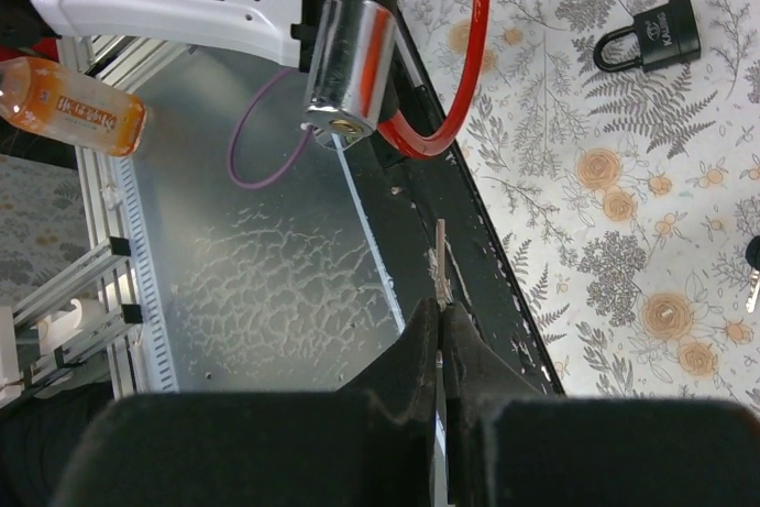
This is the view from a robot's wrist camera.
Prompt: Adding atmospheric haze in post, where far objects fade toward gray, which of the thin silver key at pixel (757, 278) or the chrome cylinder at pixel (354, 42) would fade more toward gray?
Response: the thin silver key

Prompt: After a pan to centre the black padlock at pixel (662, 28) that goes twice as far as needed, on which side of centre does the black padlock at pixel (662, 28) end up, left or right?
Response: left

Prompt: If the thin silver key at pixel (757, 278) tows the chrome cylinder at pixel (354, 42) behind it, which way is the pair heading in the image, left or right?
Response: right

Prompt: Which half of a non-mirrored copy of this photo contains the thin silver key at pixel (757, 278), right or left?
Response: right

